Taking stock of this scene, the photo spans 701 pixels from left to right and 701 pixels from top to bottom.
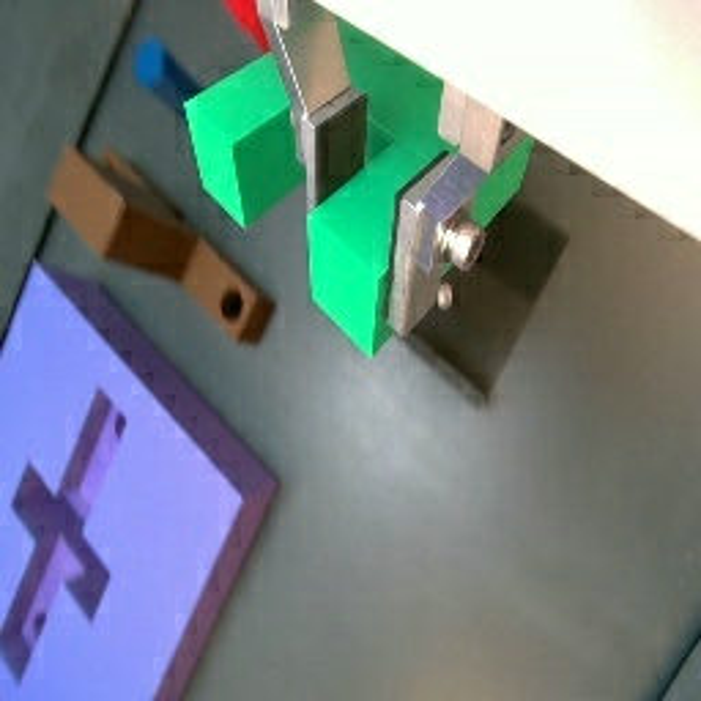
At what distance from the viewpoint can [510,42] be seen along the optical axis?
6.8 cm

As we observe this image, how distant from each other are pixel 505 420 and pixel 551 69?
231mm

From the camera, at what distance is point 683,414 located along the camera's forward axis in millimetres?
244

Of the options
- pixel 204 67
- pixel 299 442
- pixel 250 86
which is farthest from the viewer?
pixel 204 67

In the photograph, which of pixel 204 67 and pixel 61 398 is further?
pixel 204 67

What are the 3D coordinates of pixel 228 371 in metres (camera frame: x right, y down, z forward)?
(-0.090, 0.010, 0.340)

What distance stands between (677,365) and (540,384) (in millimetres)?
74

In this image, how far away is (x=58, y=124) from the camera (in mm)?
385

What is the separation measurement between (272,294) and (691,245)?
270mm

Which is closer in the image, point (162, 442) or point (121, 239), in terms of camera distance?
point (121, 239)

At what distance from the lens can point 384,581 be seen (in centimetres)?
29.4

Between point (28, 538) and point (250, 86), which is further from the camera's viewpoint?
point (28, 538)

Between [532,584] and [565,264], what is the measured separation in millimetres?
152

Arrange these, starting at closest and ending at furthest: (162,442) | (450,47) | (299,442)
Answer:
(450,47) < (162,442) < (299,442)

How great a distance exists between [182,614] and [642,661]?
0.923 ft

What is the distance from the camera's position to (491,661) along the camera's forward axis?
0.271 meters

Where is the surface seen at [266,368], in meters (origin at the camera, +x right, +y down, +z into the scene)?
(-0.058, 0.008, 0.329)

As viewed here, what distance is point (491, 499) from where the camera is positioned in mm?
275

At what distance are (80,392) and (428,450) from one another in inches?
10.08

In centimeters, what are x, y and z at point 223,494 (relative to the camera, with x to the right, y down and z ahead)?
(-7.6, 6.8, 27.5)

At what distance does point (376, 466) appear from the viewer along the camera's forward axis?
0.300 m

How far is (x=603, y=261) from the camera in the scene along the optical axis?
0.260 metres

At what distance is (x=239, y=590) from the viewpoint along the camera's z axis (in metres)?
0.329
